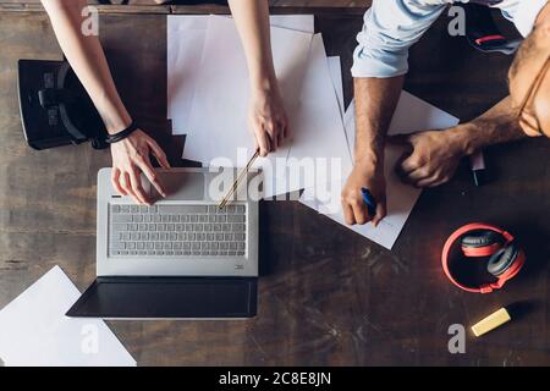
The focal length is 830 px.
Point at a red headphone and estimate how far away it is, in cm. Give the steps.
Pixel: (485, 247)
Edge pixels: (446, 241), (522, 265)
Span in the image = sqrt((522 - 446)**2 + (265 - 241)**2) = 80 px
True span ~ 15.2 cm
Distance = focal length * true span / span in the image = 830 * 15.2 / 80 = 157.7 cm
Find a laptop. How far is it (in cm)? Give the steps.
Pixel: (172, 252)
Edge pixels: (67, 313), (256, 235)
Span in the image = sqrt((256 - 67)**2 + (313 - 235)**2) = 204 px
True span ~ 39.6 cm
Distance = focal length * true span / span in the image = 830 * 39.6 / 204 = 161.1 cm
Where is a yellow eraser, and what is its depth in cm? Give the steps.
Pixel: (491, 321)
Edge pixels: (473, 332), (507, 313)
Span in the image = sqrt((507 - 473)**2 + (332 - 313)**2) = 39 px
True span ~ 7.7 cm
Distance = focal length * true span / span in the image = 830 * 7.7 / 39 = 163.9 cm
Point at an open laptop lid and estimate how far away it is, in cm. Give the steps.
Pixel: (169, 298)
Edge pixels: (69, 310), (257, 296)
Span in the image = sqrt((257 - 69)**2 + (310 - 296)**2) = 189 px
True span ~ 35.0 cm
Distance = focal length * true span / span in the image = 830 * 35.0 / 189 = 153.7 cm
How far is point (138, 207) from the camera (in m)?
1.607
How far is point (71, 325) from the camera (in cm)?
163.1
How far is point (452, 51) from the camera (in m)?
1.635
